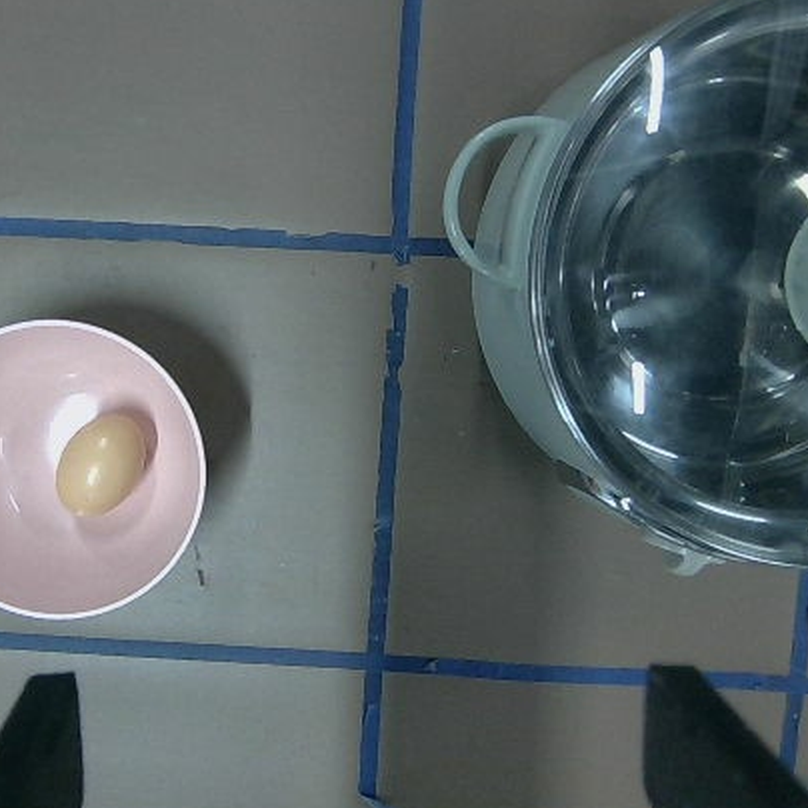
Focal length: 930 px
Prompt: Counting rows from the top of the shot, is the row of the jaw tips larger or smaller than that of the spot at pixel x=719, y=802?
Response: The row number is smaller for the jaw tips.

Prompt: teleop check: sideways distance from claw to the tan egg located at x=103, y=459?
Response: The off-center distance of the tan egg located at x=103, y=459 from the gripper centerline is 110 mm to the left.

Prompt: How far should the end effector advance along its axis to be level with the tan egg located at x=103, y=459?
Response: Looking down the gripper's axis, the fingertips are behind the tan egg located at x=103, y=459 by 327 mm.

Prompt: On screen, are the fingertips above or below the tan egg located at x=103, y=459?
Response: In the shot, the fingertips are below the tan egg located at x=103, y=459.

